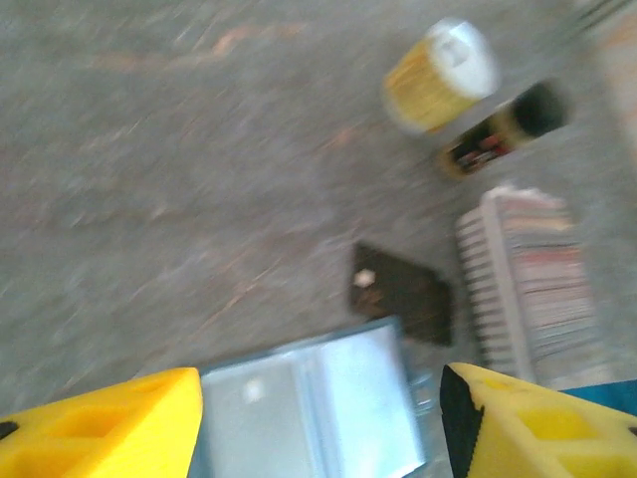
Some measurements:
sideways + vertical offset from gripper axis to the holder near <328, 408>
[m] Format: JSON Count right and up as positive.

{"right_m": 0.007, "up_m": -0.127}

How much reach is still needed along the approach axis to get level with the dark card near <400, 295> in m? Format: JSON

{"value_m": 0.186}

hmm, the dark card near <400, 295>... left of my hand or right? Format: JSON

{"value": "right"}

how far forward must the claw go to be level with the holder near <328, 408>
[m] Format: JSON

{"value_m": 0.102}

